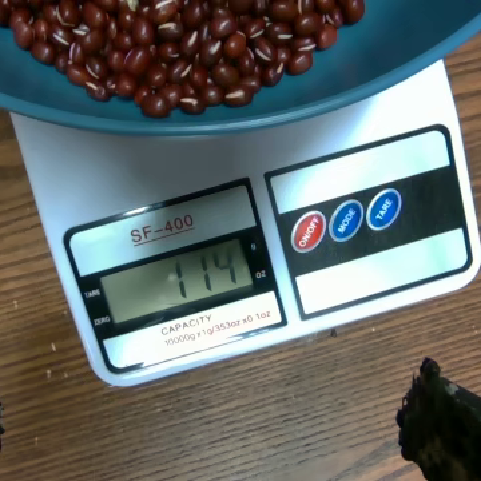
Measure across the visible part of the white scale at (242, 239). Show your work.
Real size ≈ 15.2 cm
Edges: (52, 253), (467, 173)
Size in the image = √((467 - 52)² + (253 - 173)²) = 423 px
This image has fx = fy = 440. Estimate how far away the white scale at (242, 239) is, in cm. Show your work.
Distance from the camera = focal length · real size / size in the image = 440 · 15.2 / 423 = 15.8 cm
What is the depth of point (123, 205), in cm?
15.1
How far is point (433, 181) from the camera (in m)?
0.157
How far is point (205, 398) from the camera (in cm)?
17.6
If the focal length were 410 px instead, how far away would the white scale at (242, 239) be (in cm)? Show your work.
Distance from the camera = focal length · real size / size in the image = 410 · 15.2 / 423 = 14.7 cm
